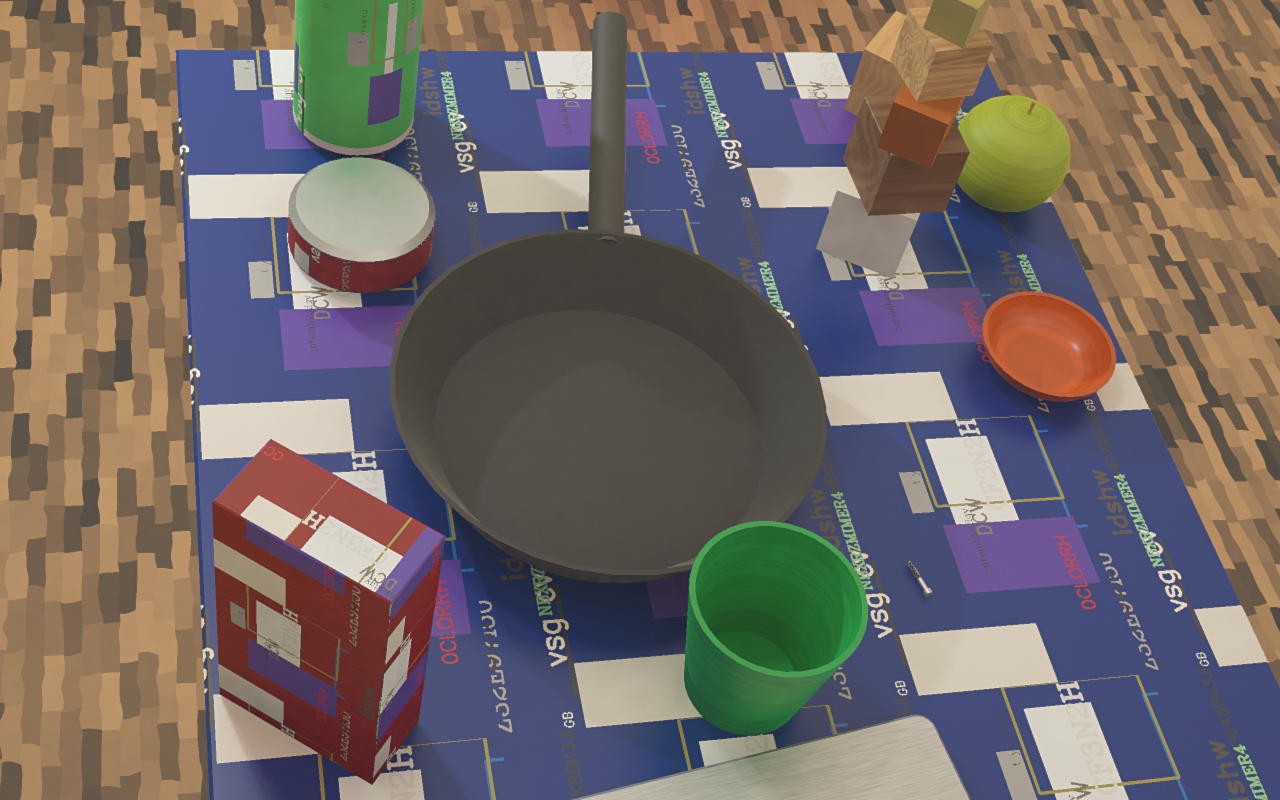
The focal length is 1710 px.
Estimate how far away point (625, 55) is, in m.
1.073
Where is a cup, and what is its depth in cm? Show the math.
Position in the image: (768, 623)
Opposite edges: (770, 731), (783, 523)
Size in pixels = √((783 - 770)² + (731 - 523)²) = 208 px
True size ≈ 10.4 cm
Distance = focal length × true size / size in pixels = 1710 × 10.4 / 208 = 85.5 cm
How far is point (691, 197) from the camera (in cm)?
109.7
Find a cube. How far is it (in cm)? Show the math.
Position in the image: (896, 174)
Opposite edges: (848, 141), (954, 186)
Size in pixels = √((954 - 848)² + (186 - 141)²) = 115 px
True size ≈ 7.0 cm
Distance = focal length × true size / size in pixels = 1710 × 7.0 / 115 = 104.1 cm
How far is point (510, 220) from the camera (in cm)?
105.7
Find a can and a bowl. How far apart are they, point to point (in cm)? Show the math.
Can: at (361, 225), depth ≈ 98.5 cm
Bowl: at (1047, 346), depth ≈ 106.2 cm
Difference in the image plane ≈ 41.9 cm
Depth difference = 106.2 - 98.5 = 7.7 cm
Total distance = √(difference in the image plane² + depth difference²) = √(41.9² + 7.7²) = 42.6 cm
